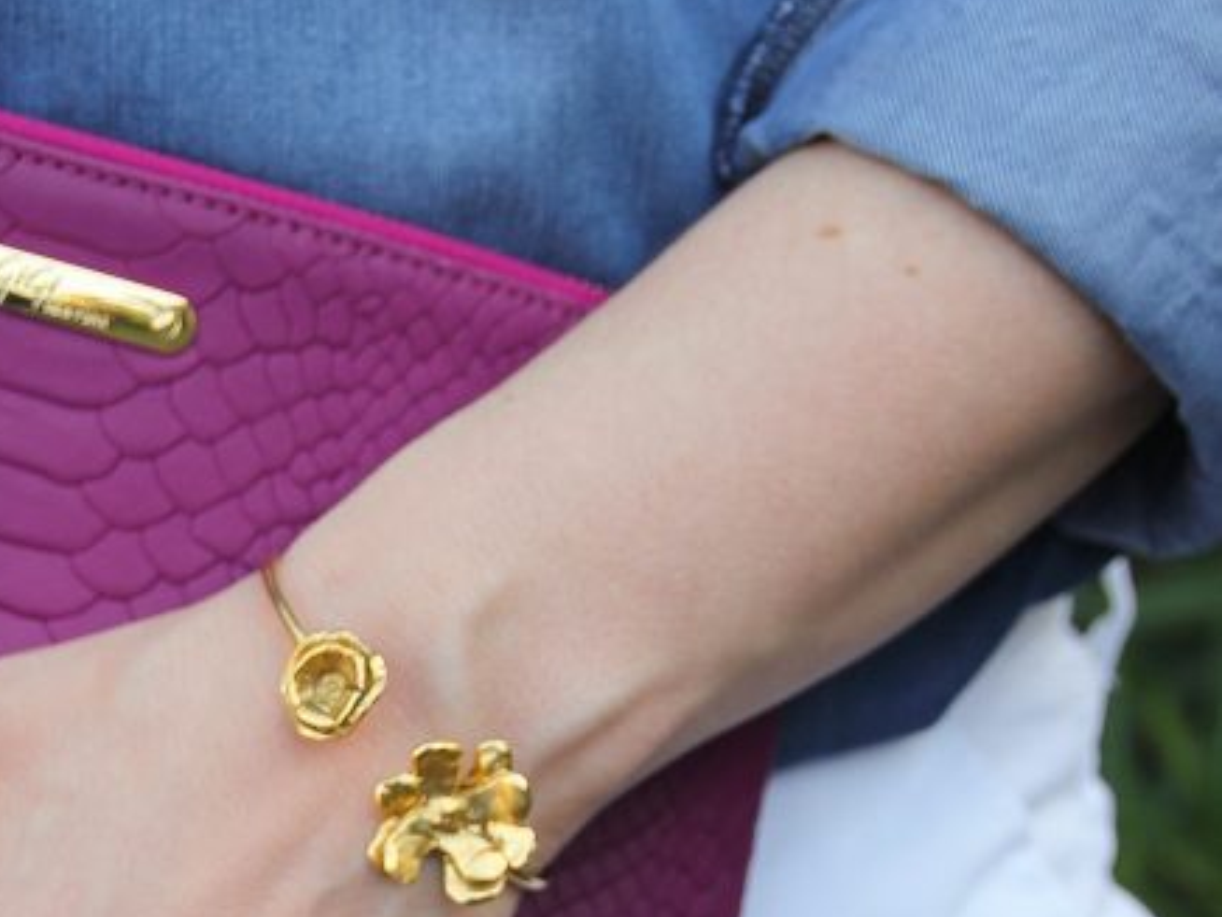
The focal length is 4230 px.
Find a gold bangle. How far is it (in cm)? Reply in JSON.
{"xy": [427, 783], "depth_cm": 59.6}
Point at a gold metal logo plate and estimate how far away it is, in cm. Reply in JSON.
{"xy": [54, 290], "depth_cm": 62.6}
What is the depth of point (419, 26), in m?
0.652
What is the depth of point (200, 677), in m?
0.596
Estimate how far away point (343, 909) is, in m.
0.595
